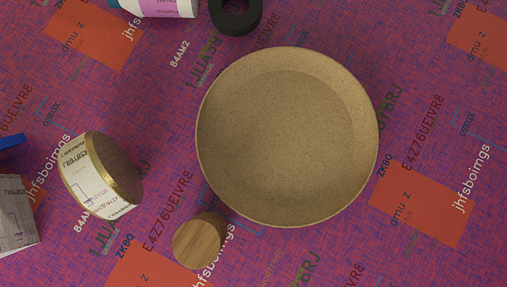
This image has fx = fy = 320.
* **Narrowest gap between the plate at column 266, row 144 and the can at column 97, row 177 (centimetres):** 6.3
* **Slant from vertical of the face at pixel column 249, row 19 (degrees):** 90
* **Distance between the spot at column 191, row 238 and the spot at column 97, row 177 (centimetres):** 9.4
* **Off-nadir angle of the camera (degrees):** 7
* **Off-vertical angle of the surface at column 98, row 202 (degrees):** 49
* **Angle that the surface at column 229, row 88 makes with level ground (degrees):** 28
